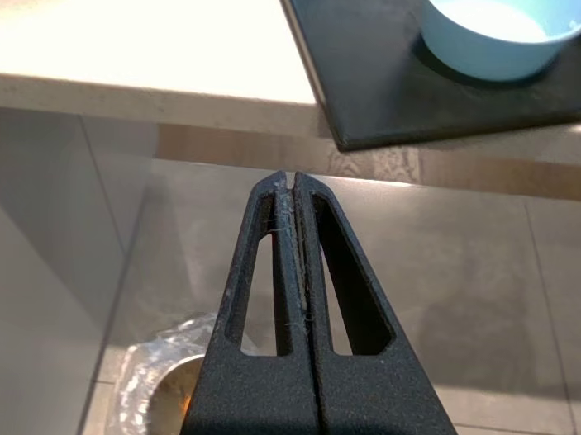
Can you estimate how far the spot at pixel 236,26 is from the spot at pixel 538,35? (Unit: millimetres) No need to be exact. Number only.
237
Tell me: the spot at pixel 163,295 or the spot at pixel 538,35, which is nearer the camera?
spot at pixel 538,35
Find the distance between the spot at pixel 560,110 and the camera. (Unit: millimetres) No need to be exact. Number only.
391
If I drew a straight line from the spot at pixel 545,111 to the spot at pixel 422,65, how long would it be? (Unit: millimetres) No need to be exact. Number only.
93
